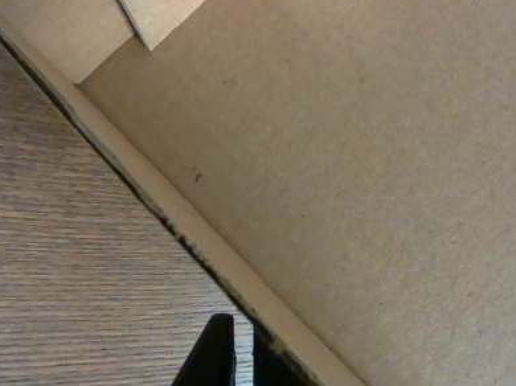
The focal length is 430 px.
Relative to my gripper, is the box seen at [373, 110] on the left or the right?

right

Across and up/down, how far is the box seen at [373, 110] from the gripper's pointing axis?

right: 1.8 in / up: 1.0 in

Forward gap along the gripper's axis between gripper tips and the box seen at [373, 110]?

around 3.2 in

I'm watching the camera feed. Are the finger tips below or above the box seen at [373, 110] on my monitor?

below

